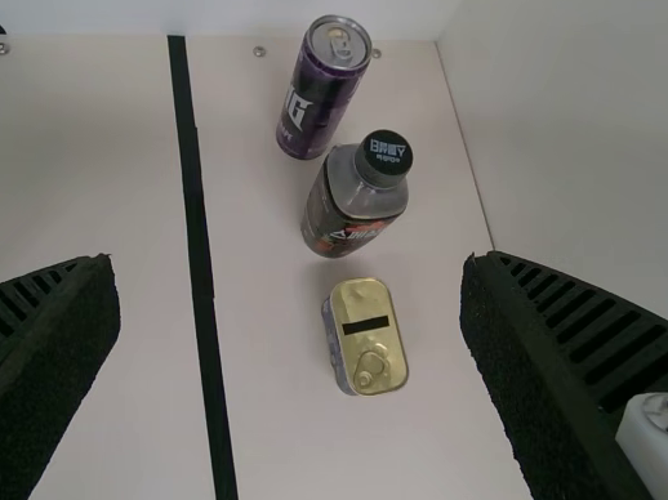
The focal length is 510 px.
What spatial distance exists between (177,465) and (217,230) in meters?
0.21

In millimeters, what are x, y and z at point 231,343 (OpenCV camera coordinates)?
(-92, 83, 455)

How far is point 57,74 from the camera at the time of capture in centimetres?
49.1

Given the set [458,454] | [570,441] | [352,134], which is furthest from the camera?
[352,134]

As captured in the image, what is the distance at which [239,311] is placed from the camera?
46.5cm

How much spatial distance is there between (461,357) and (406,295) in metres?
0.08

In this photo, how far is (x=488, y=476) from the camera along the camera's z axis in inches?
18.81

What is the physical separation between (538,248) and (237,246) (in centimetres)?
29.1

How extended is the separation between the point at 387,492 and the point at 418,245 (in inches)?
9.37

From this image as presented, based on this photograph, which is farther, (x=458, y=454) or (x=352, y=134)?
(x=352, y=134)

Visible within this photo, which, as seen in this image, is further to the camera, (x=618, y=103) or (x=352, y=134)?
(x=352, y=134)

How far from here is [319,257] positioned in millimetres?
502

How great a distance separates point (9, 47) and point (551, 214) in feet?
1.81

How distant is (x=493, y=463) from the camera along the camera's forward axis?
1.583ft

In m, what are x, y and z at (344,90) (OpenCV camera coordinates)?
(0.009, -0.133, 0.420)

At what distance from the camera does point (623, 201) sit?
1.305 feet

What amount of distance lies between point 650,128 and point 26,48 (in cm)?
56.5

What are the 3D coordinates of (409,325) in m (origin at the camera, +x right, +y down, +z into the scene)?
(0.074, 0.074, 0.504)

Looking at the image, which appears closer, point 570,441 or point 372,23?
point 570,441

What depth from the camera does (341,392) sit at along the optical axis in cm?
46.7

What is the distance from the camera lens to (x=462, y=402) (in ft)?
1.62

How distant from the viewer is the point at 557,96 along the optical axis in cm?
44.9

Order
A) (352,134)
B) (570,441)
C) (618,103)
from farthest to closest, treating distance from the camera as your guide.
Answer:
(352,134) → (618,103) → (570,441)
